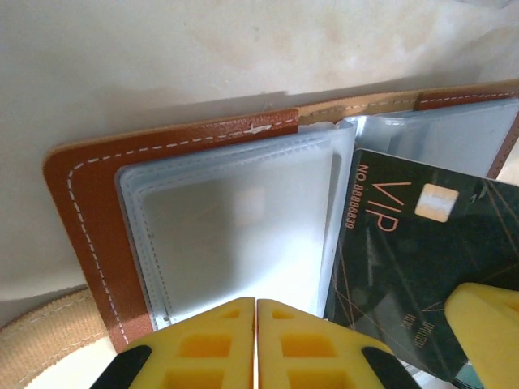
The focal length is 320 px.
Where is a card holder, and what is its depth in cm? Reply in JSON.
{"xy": [231, 222], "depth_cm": 8.4}
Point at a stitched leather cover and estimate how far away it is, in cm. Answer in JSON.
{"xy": [79, 170], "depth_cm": 6.2}
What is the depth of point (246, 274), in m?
0.10
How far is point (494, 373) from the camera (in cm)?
8.6
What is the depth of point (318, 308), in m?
0.12
